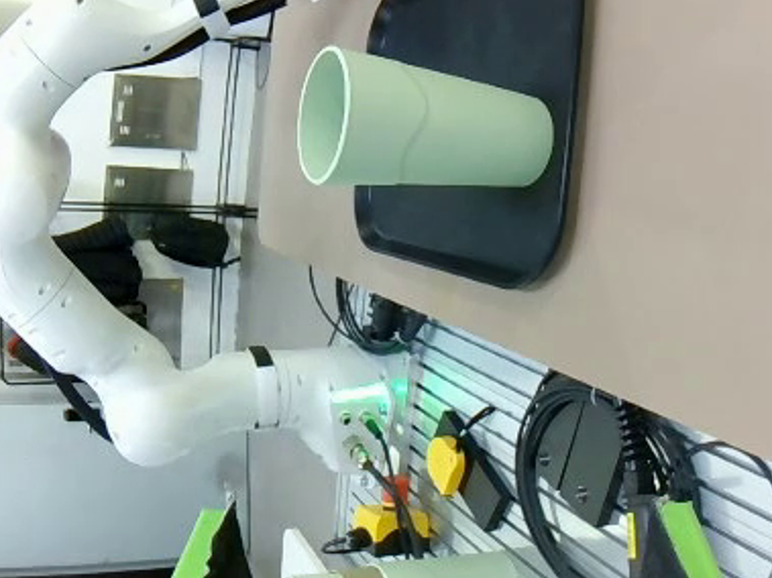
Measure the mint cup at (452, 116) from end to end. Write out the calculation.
Real size: about 17.2 cm
Opposite edges: (300, 115), (551, 118)
Apparent size = sqrt((551 - 300)^2 + (118 - 115)^2) = 251 px
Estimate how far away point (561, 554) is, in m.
0.707
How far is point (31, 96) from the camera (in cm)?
70.7
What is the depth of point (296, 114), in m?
0.979
